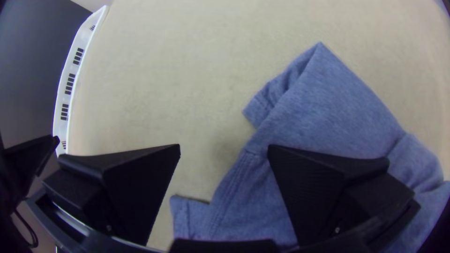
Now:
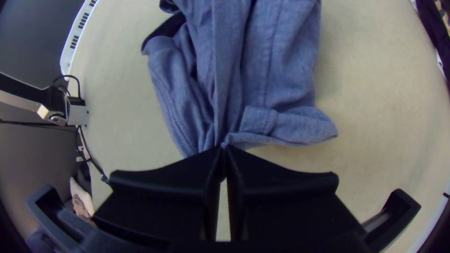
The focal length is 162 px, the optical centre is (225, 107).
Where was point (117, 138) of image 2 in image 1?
out of view
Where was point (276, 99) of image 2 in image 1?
out of view
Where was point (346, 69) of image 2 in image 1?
out of view
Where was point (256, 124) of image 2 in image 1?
out of view
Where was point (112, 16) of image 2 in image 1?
[107, 122]
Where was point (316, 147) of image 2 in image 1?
out of view
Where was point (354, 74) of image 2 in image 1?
out of view
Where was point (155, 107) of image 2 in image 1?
out of view
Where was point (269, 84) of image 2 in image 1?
out of view
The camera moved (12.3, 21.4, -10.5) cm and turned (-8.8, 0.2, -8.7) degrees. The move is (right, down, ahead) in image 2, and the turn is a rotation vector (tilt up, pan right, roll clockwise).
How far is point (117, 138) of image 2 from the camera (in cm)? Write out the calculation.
Match in image 1: out of view, so can't triangulate
Depth by eye ≈ 25.4 cm
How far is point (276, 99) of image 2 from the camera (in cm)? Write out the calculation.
Match in image 1: out of view, so can't triangulate
Depth by eye ≈ 12.4 cm
